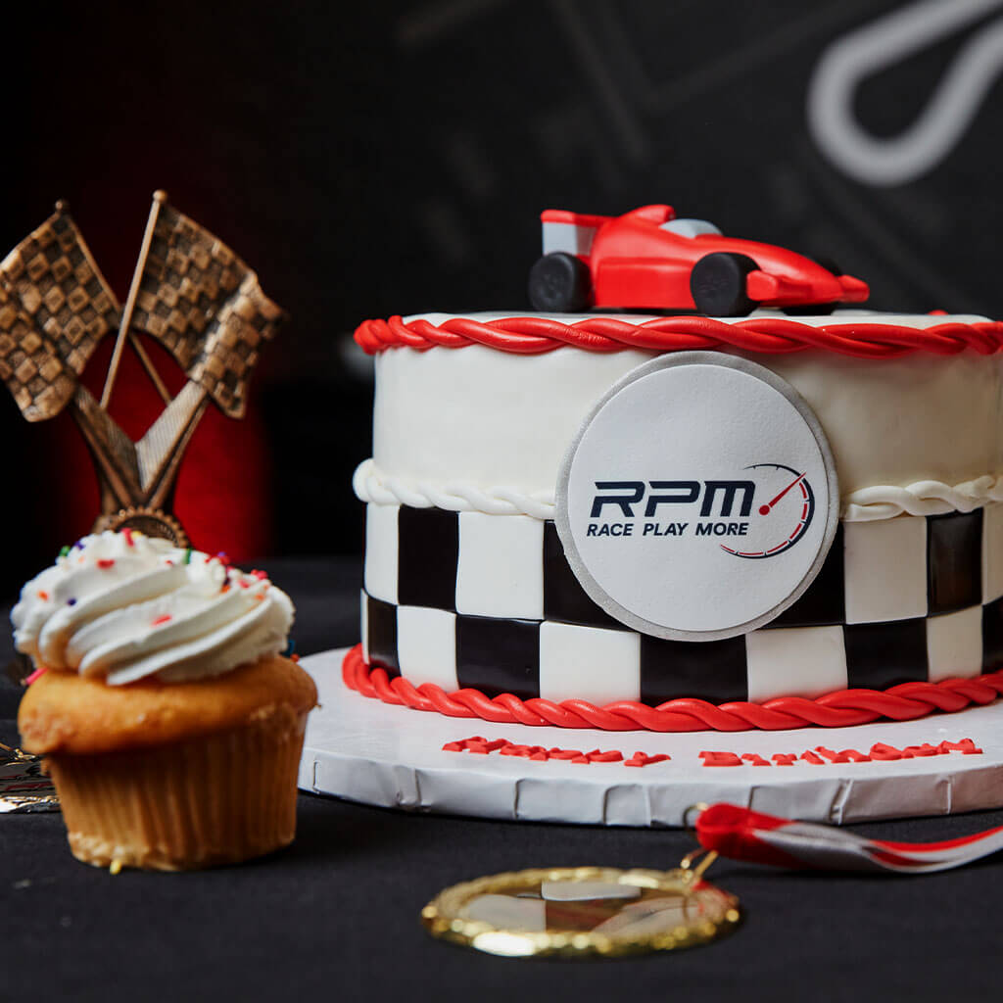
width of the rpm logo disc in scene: 8 cm
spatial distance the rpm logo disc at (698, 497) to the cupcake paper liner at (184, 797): 17 cm
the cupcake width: 7 cm
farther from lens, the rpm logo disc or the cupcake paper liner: The rpm logo disc
